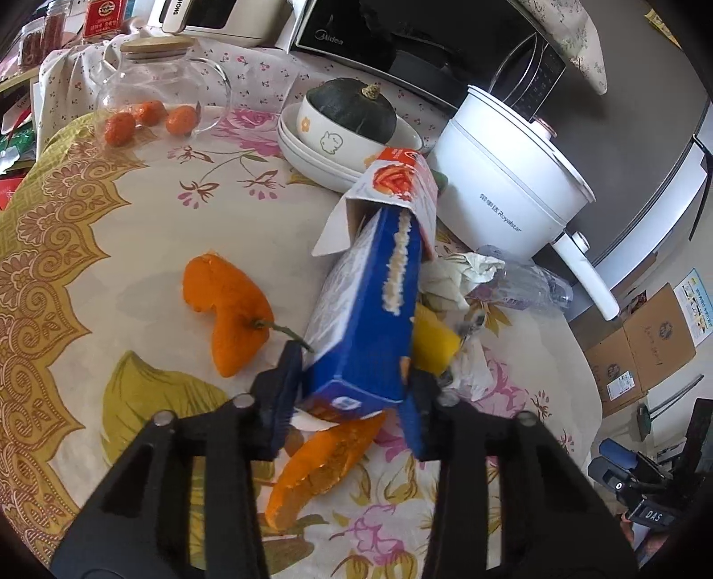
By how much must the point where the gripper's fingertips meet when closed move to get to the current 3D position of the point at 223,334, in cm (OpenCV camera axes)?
(-6.3, -0.7, 0.0)

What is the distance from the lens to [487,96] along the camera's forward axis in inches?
8.71

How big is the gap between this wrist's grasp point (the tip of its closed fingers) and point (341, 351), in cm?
4.2

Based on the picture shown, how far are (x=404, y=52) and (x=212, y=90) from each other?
0.287 m

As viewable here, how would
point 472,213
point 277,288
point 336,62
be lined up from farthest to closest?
point 336,62 → point 472,213 → point 277,288

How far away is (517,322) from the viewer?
289mm

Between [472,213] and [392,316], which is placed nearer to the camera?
[392,316]

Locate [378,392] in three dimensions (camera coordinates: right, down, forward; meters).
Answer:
(0.011, 0.037, 0.086)

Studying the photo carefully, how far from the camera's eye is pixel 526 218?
0.842 ft

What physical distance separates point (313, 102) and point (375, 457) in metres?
0.308

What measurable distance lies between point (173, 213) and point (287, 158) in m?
0.137

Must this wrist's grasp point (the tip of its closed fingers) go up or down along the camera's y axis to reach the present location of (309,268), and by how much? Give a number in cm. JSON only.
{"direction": "up", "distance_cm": 4.4}

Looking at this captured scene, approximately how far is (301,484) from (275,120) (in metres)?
0.405

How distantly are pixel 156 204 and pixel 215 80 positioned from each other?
251mm

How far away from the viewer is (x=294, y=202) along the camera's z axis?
0.833ft

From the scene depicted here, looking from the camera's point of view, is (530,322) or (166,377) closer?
(166,377)

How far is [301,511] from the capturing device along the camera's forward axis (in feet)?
0.355

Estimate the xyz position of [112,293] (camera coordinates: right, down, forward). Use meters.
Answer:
(-0.153, 0.009, 0.132)

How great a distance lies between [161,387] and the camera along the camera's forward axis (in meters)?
0.119

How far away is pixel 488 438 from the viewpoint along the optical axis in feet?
0.209

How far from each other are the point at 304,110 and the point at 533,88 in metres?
0.432

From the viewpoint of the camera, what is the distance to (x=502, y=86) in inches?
13.12

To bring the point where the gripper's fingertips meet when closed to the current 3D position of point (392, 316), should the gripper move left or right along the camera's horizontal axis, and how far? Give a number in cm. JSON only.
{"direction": "right", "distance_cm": 1.8}

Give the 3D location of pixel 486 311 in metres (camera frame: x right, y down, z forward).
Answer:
(0.158, 0.034, 0.274)

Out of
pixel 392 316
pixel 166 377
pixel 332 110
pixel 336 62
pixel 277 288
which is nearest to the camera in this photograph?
pixel 392 316

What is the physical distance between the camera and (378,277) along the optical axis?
11.0cm

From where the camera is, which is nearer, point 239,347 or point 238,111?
point 239,347
